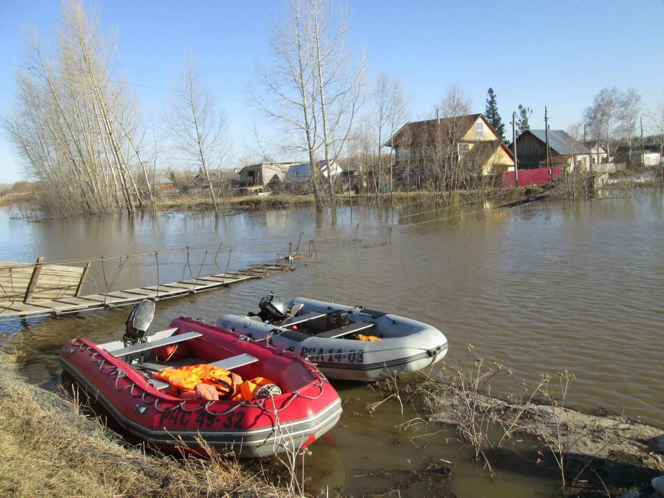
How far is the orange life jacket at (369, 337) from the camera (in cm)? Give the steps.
Opposite edges: (354, 336), (381, 339)
Real size ~ 36.3 cm
Size in the image = sqrt((381 - 354)**2 + (339 - 336)**2) = 27 px
Focal length ~ 500 px
Depth = focal length * real size / size in the image = 500 * 36.3 / 27 = 672.2 cm
